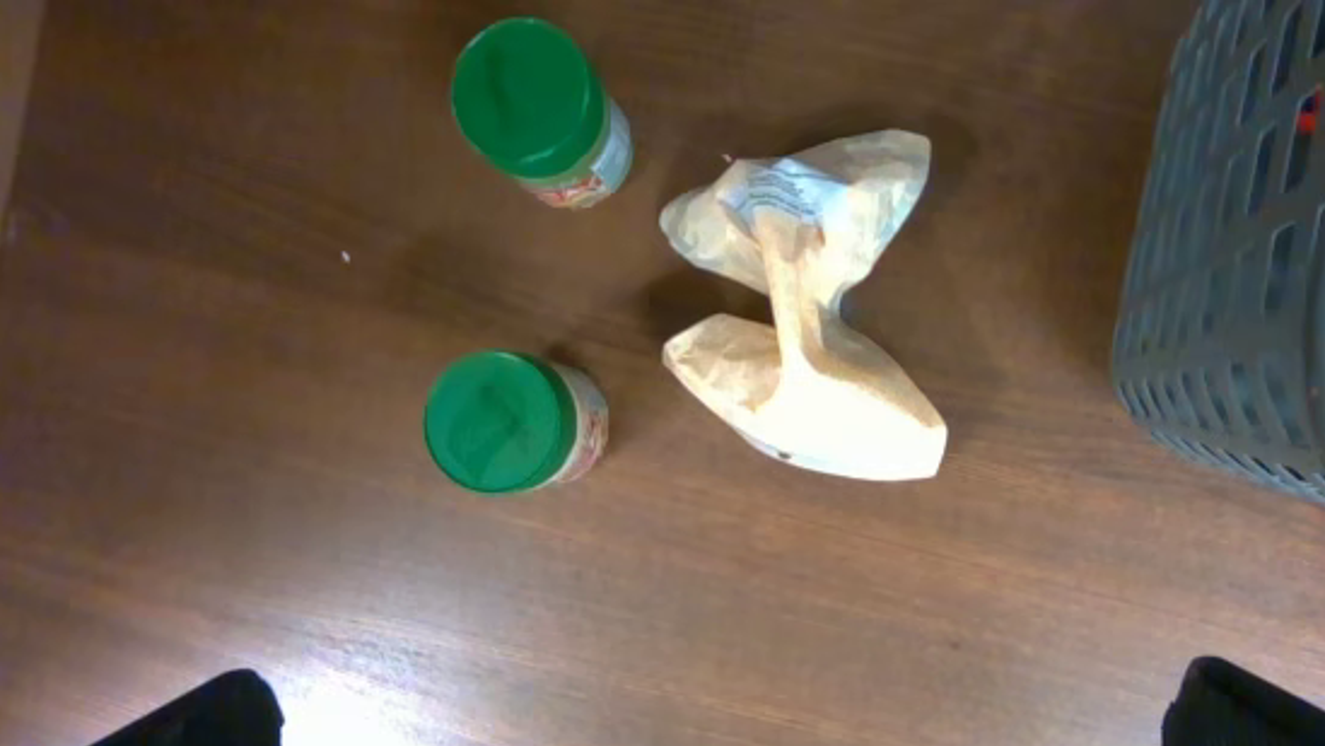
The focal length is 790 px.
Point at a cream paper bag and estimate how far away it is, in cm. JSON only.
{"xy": [790, 228], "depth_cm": 36.3}
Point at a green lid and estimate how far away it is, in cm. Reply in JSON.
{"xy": [527, 83], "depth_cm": 35.2}
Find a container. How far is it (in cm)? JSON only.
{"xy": [1273, 382], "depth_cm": 19.9}
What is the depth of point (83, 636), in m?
0.46
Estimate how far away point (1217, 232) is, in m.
0.25
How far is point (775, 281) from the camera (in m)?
0.36
